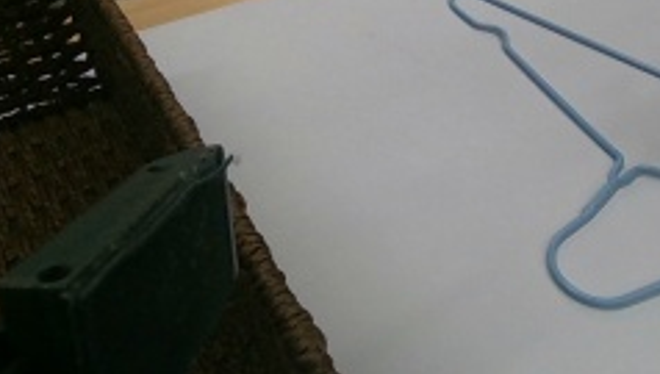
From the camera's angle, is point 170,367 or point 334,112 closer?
point 170,367

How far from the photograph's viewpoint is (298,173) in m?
0.34

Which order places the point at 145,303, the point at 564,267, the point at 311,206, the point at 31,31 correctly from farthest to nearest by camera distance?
the point at 31,31
the point at 311,206
the point at 564,267
the point at 145,303

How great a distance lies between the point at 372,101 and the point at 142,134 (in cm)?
14.1

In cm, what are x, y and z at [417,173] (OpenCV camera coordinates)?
(4.9, -0.8, 33.3)

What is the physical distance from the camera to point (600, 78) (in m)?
0.38

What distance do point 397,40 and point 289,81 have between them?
0.09m

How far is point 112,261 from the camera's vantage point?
0.229 feet

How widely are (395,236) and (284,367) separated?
6.16 inches

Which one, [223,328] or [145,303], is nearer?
[145,303]

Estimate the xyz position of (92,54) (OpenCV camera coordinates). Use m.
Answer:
(-0.133, -0.077, 0.365)

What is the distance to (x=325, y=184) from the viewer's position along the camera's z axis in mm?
333

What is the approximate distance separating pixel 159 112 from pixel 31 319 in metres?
0.14

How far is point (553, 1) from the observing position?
0.45 metres

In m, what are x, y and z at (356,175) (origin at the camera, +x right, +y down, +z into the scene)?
(0.016, -0.006, 0.336)

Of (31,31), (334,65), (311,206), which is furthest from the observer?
(334,65)

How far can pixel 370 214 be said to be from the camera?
31.5 cm

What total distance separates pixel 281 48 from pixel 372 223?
0.566ft

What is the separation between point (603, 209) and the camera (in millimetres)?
303

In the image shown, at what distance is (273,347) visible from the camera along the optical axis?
0.529 feet

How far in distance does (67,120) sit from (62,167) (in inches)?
1.66

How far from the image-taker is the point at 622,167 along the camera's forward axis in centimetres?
32.2

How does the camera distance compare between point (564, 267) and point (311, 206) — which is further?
point (311, 206)
